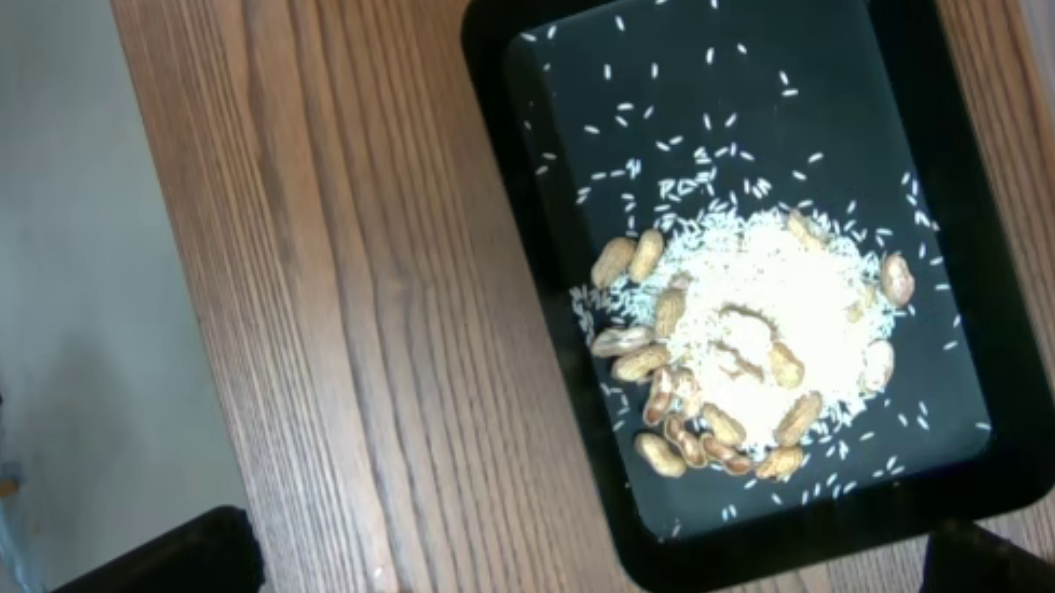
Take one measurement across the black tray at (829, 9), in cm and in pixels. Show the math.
True size: about 19.4 cm
Opposite edges: (542, 305), (983, 173)
Size in the image = sqrt((983 - 542)^2 + (305 - 173)^2) = 460 px
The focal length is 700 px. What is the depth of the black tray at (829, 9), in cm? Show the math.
Distance from the camera = focal length * true size / size in the image = 700 * 19.4 / 460 = 29.5 cm
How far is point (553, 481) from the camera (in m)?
0.33
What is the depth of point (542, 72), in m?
0.33
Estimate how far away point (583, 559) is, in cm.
33.4
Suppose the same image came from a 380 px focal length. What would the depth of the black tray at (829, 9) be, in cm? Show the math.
Distance from the camera = focal length * true size / size in the image = 380 * 19.4 / 460 = 16.0 cm
